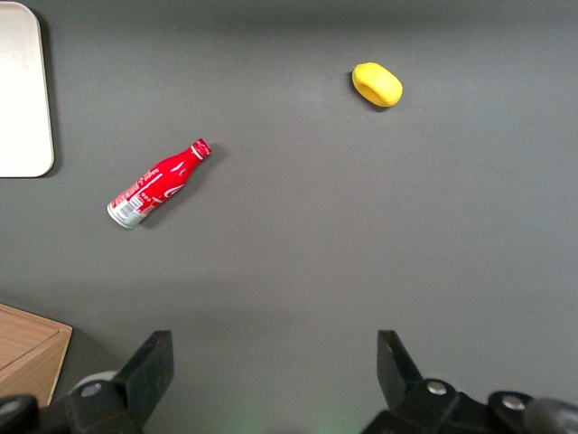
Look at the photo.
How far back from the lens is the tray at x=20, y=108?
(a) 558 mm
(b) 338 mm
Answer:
(a) 558 mm
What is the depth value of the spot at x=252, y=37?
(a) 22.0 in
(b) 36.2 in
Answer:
(a) 22.0 in
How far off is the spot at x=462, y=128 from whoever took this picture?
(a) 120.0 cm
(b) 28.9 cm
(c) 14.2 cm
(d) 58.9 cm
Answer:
(d) 58.9 cm
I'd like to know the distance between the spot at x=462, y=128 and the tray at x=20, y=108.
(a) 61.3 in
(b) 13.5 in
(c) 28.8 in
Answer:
(c) 28.8 in
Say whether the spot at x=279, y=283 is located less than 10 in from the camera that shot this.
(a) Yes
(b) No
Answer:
(b) No
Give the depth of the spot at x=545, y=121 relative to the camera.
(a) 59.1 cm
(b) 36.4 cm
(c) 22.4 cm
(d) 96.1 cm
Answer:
(a) 59.1 cm
